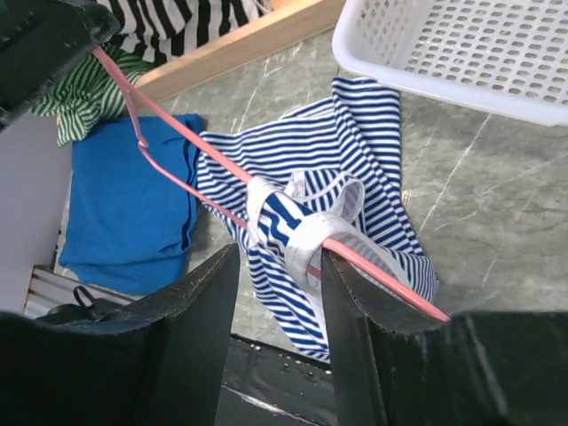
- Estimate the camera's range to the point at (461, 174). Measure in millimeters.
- 368 mm.
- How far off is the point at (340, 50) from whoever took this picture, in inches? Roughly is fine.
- 13 in.
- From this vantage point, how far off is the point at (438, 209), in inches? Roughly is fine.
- 15 in.
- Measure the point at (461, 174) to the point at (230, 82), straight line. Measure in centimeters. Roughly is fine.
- 35 cm.
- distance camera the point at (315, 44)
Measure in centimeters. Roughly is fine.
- 47 cm.
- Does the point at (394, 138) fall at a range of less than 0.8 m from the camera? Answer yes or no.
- Yes.
